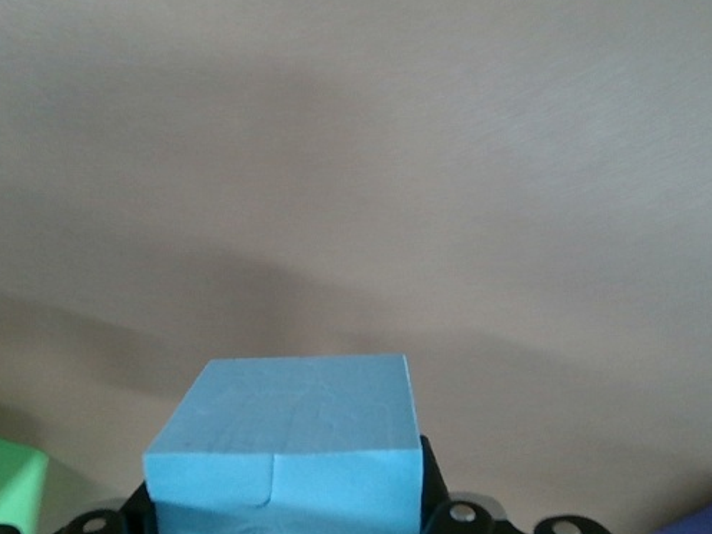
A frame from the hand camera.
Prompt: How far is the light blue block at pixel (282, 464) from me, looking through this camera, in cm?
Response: 12 centimetres

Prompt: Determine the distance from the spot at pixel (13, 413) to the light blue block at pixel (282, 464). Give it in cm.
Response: 20 centimetres

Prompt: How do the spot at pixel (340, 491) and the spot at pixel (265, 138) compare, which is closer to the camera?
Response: the spot at pixel (340, 491)

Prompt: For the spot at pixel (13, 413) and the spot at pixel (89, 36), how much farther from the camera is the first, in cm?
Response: 4 centimetres

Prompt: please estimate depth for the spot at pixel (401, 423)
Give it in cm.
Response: 13 centimetres

